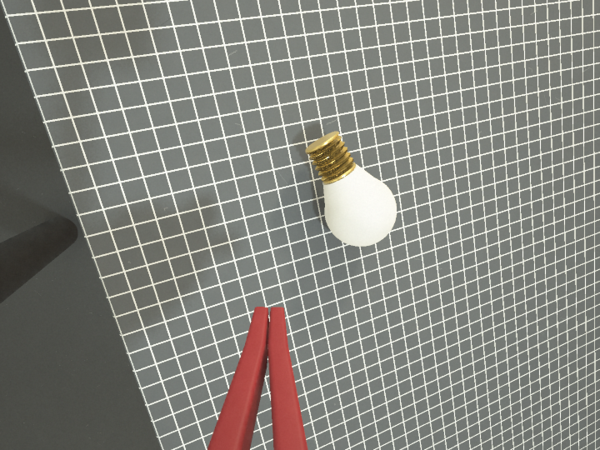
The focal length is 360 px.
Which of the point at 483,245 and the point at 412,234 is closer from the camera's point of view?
the point at 412,234

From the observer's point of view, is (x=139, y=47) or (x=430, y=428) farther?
(x=430, y=428)

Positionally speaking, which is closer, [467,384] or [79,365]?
[467,384]

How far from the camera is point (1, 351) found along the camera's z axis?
103.4 cm

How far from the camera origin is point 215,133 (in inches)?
9.41

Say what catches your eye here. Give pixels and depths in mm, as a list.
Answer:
- bulb (352, 194): 232 mm

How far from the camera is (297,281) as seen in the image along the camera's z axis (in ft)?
0.905

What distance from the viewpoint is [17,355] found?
1.050 meters

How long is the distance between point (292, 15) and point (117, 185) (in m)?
0.159

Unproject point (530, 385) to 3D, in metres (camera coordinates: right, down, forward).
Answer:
(0.244, 0.170, 0.384)

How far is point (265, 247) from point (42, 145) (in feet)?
3.328

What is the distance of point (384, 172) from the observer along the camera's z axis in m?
0.285

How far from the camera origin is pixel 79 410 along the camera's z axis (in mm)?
1130

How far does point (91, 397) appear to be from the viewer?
1.135 metres

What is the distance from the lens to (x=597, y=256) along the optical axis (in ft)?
1.261

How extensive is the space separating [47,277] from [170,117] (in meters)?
1.059

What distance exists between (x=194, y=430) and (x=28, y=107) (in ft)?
3.447

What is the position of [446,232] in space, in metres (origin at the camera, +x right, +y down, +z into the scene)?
(0.127, 0.006, 0.314)
